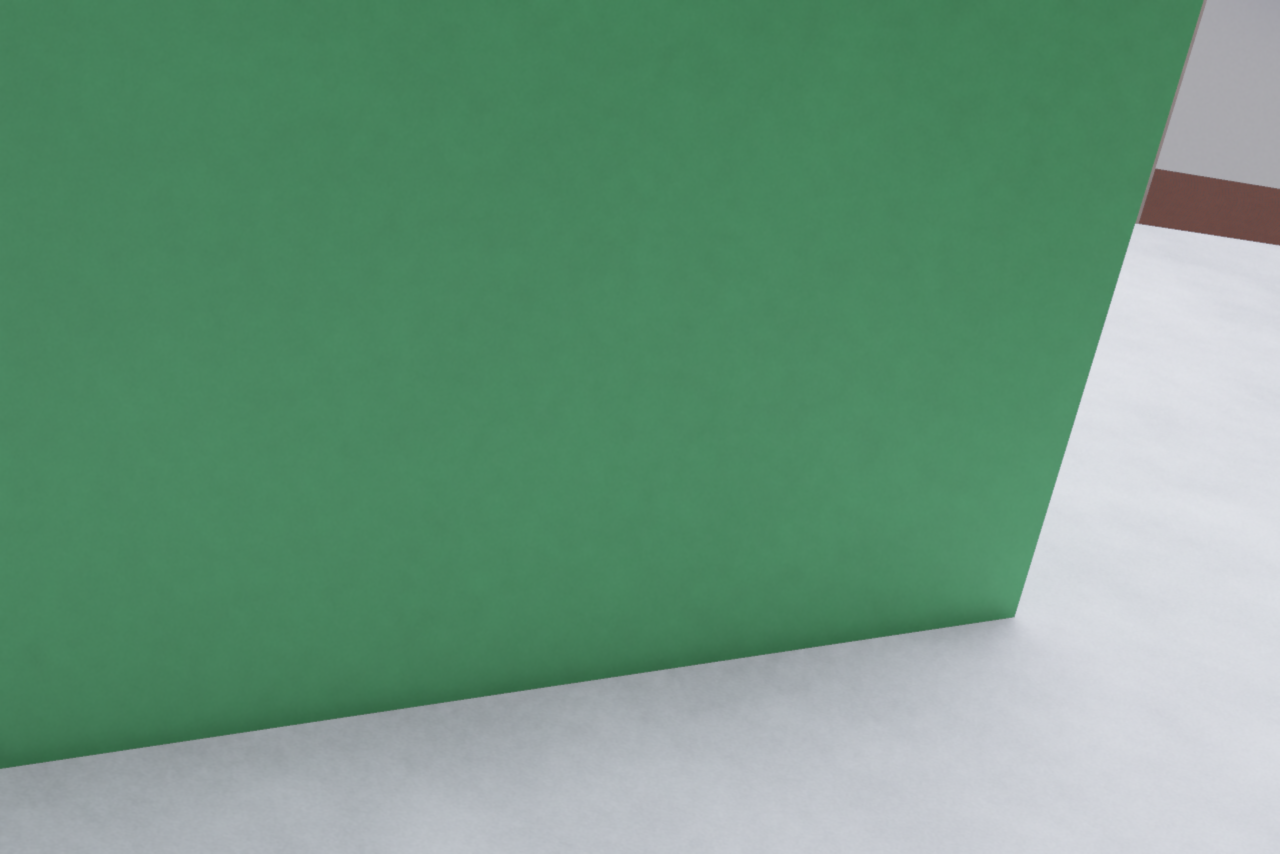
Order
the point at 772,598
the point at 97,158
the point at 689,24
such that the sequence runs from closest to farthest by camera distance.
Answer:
1. the point at 97,158
2. the point at 689,24
3. the point at 772,598

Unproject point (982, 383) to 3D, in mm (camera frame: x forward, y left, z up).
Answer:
(502, -82, 10)

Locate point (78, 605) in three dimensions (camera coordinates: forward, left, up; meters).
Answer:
(0.376, 0.101, -0.032)

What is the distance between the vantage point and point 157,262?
0.358 m

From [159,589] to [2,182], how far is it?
3.40 inches

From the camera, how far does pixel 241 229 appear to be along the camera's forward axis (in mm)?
365

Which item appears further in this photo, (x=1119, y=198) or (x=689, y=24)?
(x=1119, y=198)

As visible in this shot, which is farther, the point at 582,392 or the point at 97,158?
the point at 582,392

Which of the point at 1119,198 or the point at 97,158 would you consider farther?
the point at 1119,198

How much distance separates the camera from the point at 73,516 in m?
0.368

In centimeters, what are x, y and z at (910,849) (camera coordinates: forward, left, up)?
(42.4, -5.5, -8.6)

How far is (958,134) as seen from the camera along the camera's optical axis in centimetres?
46.2

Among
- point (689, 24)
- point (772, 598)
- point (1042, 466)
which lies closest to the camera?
point (689, 24)

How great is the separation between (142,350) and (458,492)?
0.079 m

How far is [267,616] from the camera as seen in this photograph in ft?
1.320

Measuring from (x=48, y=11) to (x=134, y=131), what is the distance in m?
0.025

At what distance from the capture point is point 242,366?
1.235 feet

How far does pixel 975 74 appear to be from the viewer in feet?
1.502

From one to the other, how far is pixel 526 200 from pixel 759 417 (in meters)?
0.089

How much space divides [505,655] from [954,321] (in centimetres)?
13.3

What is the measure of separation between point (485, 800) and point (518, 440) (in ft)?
0.236

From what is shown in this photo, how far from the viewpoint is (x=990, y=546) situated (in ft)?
1.739

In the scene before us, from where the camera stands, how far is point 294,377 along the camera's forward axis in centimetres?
38.4
